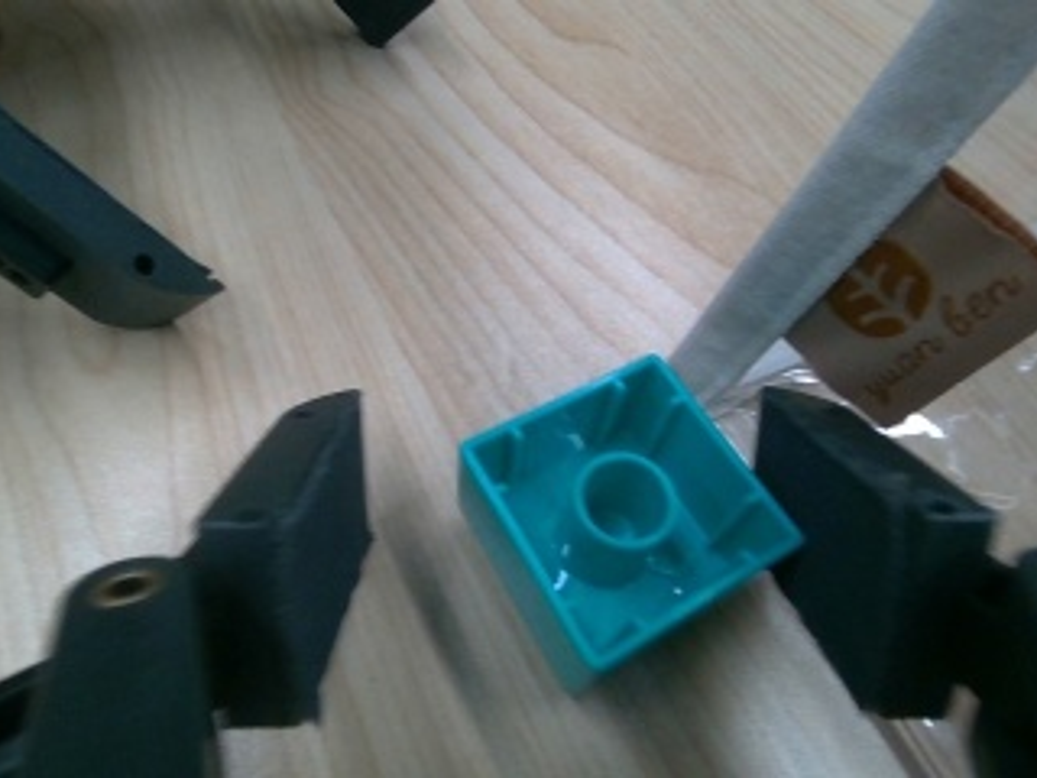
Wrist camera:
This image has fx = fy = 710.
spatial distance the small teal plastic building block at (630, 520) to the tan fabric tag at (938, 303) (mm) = 41
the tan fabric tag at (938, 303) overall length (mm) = 24
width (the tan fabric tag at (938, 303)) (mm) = 17
